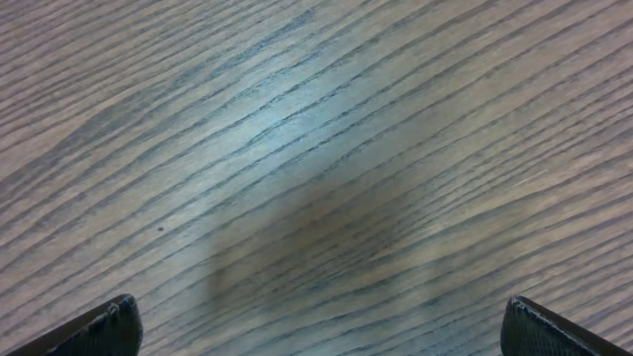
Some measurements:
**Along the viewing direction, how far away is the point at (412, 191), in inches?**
Approximately 7.0 inches.

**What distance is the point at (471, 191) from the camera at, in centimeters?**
Approximately 17.8 centimeters.

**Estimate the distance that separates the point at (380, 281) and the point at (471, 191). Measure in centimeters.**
Approximately 6.1 centimeters.

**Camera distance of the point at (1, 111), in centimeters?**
Approximately 17.9 centimeters.

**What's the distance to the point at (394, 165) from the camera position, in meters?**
Approximately 0.178 meters.

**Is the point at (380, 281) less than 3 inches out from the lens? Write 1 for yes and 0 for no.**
0

